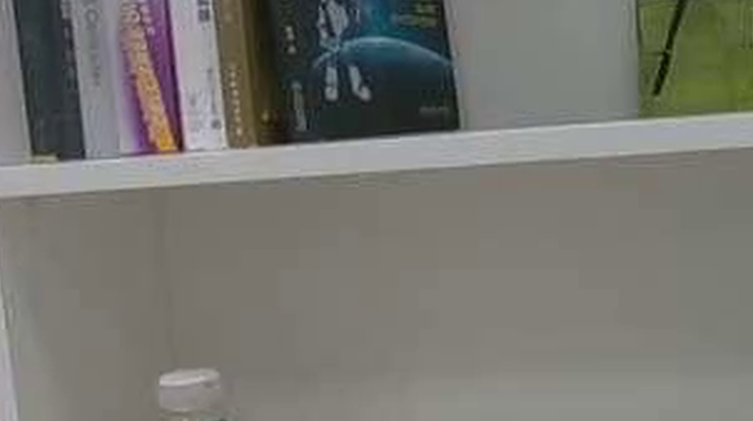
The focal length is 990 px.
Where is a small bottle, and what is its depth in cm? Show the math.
Location: (185, 392)
Edge pixels: (162, 420), (224, 414)
Size in pixels = sqrt((224 - 162)^2 + (420 - 414)^2) = 62 px
True size: about 3.8 cm
Distance = focal length * true size / size in pixels = 990 * 3.8 / 62 = 60.7 cm
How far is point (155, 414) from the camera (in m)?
0.79
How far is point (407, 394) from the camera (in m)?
0.82
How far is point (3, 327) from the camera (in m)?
0.59
